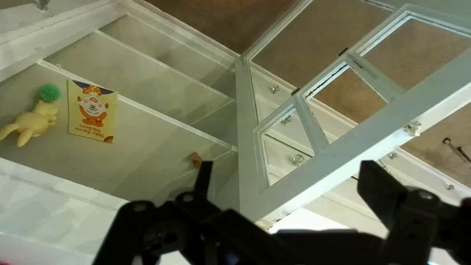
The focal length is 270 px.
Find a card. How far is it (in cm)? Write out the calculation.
Location: (92, 110)
Opposite edges: (68, 109), (115, 113)
Apparent size = sqrt((115 - 68)^2 + (113 - 109)^2) = 47 px
Real size: about 10.7 cm
Distance = focal length * real size / apparent size = 270 * 10.7 / 47 = 61.5 cm
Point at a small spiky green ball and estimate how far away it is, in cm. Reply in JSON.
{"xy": [49, 93], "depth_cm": 58.8}
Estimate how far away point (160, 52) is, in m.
1.13
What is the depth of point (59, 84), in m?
0.60
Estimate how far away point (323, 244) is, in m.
0.09
